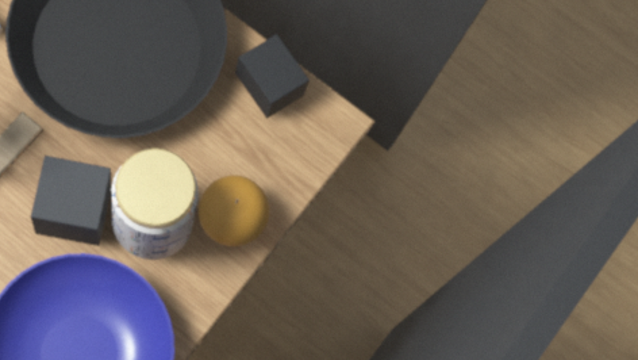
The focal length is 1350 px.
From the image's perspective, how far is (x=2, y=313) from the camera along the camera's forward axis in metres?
1.367

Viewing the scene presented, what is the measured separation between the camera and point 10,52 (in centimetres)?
142.6

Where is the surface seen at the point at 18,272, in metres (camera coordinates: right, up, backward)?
(-0.317, -0.098, -1.410)

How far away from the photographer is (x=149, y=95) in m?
1.477

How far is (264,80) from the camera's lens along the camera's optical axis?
1.447 meters

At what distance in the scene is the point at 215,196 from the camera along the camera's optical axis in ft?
4.579

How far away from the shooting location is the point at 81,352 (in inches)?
54.87

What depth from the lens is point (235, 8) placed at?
2.212m

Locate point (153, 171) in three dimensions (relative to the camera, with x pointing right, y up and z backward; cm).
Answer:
(-16.1, 0.8, -130.8)

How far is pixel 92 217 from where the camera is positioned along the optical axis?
4.454 ft

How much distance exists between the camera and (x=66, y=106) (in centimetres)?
146.1

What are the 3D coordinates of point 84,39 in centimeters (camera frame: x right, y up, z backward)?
(-26.0, 15.5, -148.4)
